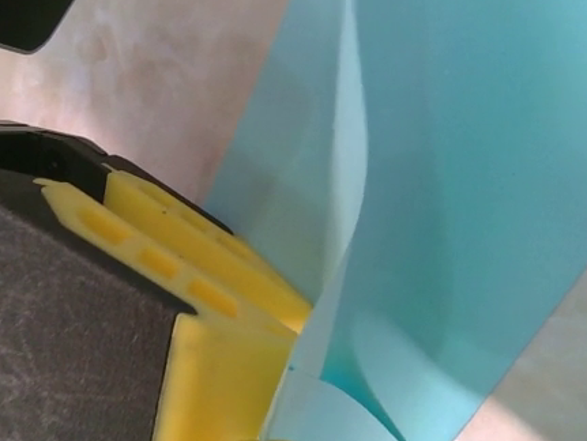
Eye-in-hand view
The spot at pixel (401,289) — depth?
It's about 12.1 cm away.

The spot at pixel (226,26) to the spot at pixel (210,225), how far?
Estimated: 5.9 cm.

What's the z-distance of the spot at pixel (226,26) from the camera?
Around 15.8 cm.

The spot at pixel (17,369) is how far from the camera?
About 8.0 cm from the camera.

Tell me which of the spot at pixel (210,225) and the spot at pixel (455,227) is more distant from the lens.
The spot at pixel (210,225) is further away.

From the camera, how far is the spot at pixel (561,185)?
The depth is 10.2 cm.

